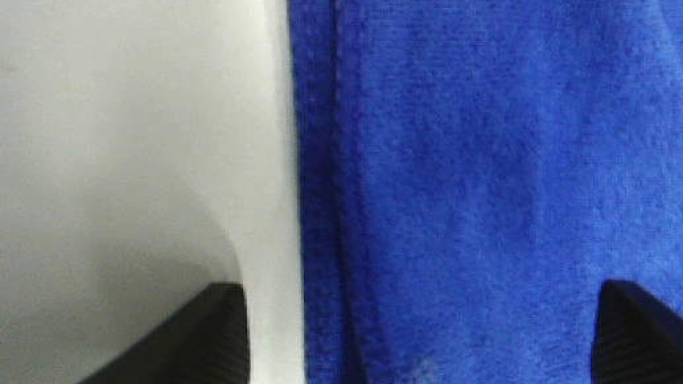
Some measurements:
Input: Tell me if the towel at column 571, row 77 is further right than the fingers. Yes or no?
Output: yes
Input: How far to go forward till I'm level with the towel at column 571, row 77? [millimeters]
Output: 48 mm
